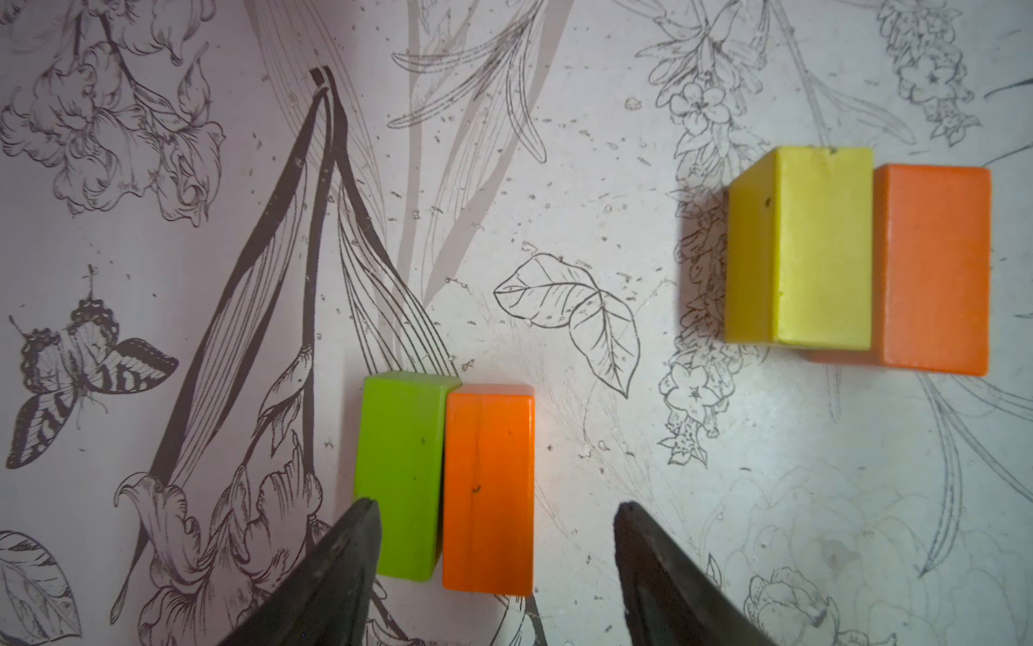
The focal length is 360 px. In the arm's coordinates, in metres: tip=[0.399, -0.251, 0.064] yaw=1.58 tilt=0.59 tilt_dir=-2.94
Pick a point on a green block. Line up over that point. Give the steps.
Green block: at (400, 470)
Spot straight below the gripper: (509, 490)
Error right in the image ≈ -0.037 m
Error up in the image ≈ 0.005 m
Image right, in the arm's axes = (cos(yaw), sin(yaw)) = (cos(1.58), sin(1.58)) = (-0.009, 1.000)
Image up, in the arm's axes = (-sin(yaw), cos(yaw)) = (-1.000, -0.009)
Move = error right × image right + error up × image up = -0.037 × (-0.009, 1.000) + 0.005 × (-1.000, -0.009) = (-0.005, -0.037) m
Goal = tip + move = (0.399, -0.251) + (-0.005, -0.037) = (0.394, -0.288) m
Length of the move = √((-0.005)² + (-0.037)²) = 0.037 m
Lined up before the move (within 0.02 m)? 0.037 ≥ 0.02, so no
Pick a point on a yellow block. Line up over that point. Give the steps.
Yellow block: at (822, 247)
Spot straight below the gripper: (509, 490)
Error right in the image ≈ 0.099 m
Error up in the image ≈ 0.072 m
Image right, in the arm's axes = (cos(yaw), sin(yaw)) = (cos(1.58), sin(1.58)) = (-0.009, 1.000)
Image up, in the arm's axes = (-sin(yaw), cos(yaw)) = (-1.000, -0.009)
Move = error right × image right + error up × image up = 0.099 × (-0.009, 1.000) + 0.072 × (-1.000, -0.009) = (-0.073, 0.098) m
Goal = tip + move = (0.399, -0.251) + (-0.073, 0.098) = (0.326, -0.153) m
Length of the move = √((-0.073)² + 0.098²) = 0.122 m
Lined up before the move (within 0.02 m)? 0.122 ≥ 0.02, so no
